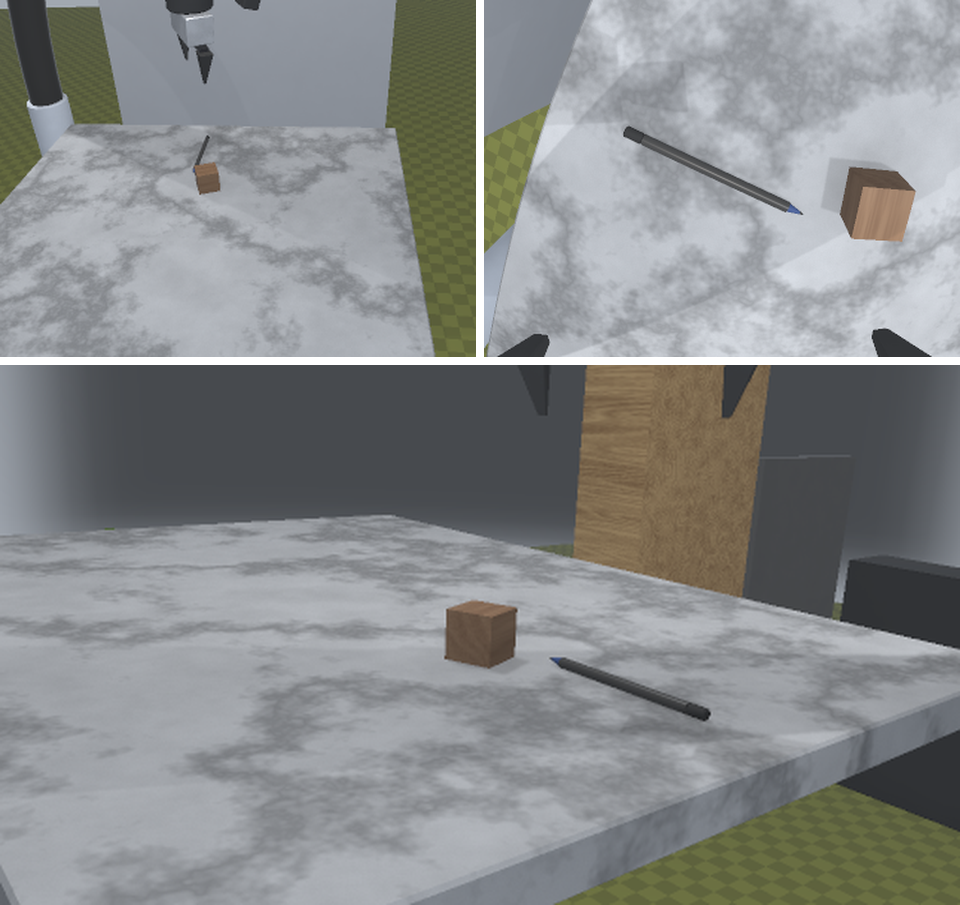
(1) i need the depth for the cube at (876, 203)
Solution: approx. 24.5 centimeters
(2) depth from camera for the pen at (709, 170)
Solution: approx. 27.3 centimeters
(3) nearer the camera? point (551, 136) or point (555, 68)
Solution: point (551, 136)
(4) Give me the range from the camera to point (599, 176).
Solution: approx. 28.6 centimeters
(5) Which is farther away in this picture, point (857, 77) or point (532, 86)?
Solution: point (532, 86)
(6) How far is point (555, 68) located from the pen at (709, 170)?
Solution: approx. 87.1 centimeters
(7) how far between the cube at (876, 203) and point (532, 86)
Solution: approx. 87.7 centimeters
